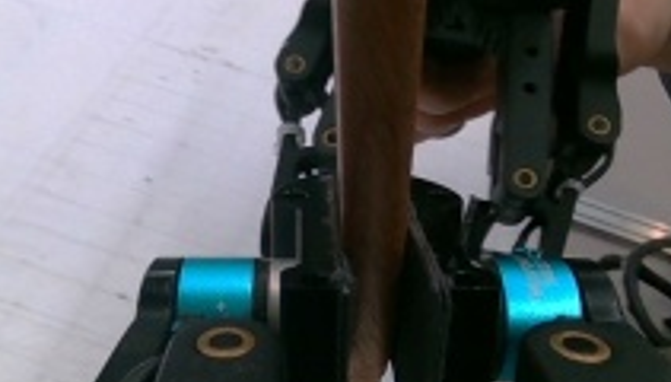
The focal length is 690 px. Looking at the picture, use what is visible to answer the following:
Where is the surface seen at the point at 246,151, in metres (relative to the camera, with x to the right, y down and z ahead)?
(-0.047, -0.021, 0.356)

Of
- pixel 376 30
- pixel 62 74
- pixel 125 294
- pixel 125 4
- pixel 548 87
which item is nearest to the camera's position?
pixel 376 30

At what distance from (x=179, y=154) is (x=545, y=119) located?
21.2 centimetres

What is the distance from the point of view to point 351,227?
88mm

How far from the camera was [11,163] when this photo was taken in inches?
12.26

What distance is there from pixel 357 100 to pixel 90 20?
0.374 metres

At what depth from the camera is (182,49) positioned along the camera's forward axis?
407 mm

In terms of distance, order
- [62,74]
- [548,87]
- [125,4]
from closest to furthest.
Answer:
[548,87] → [62,74] → [125,4]

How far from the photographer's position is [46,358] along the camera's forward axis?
249mm

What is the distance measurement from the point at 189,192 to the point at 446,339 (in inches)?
10.28

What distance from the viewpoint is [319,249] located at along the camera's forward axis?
0.278 feet

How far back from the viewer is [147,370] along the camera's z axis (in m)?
0.072

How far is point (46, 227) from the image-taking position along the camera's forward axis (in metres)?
0.291

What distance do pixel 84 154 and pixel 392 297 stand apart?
0.883ft

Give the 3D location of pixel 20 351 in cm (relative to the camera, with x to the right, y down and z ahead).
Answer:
(-11.7, 6.0, 24.8)

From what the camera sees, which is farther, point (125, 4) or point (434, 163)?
point (125, 4)

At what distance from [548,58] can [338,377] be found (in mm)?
129

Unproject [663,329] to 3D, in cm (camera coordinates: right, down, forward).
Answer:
(54.0, 22.9, 117.1)

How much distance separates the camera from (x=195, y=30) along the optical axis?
1.392 feet

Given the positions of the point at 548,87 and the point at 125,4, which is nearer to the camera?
the point at 548,87

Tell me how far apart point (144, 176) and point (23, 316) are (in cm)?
9.3

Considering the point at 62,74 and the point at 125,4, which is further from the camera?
the point at 125,4

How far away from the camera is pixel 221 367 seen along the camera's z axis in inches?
2.57
